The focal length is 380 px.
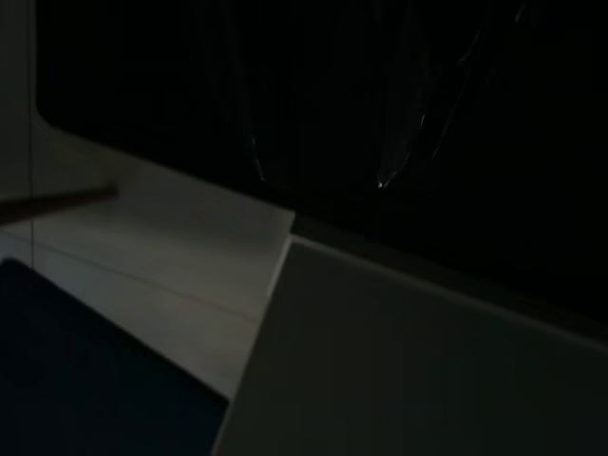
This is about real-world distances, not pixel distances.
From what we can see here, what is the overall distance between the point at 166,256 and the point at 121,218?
0.439ft

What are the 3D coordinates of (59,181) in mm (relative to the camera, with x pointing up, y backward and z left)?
(117, -850, 561)

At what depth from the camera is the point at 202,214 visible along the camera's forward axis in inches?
31.81

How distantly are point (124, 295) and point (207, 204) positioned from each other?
0.32 meters

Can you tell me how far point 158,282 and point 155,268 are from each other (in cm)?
3.6

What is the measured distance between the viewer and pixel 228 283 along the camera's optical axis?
855 mm

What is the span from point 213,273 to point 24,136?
519mm

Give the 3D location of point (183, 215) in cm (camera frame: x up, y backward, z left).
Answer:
(4.0, -81.7, 26.5)

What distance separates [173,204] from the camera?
2.695 ft

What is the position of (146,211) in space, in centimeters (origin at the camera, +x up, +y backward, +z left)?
(4.9, -83.2, 35.3)

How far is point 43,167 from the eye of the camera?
84.6cm

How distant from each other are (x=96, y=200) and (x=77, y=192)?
0.132 feet

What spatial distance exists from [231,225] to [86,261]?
38.5 cm

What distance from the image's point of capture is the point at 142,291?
2.907 feet

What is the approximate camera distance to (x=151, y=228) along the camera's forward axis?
84.0 cm

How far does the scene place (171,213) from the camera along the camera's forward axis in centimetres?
82.4

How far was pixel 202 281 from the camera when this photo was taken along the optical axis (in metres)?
0.86

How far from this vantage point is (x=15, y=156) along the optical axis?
84.9cm
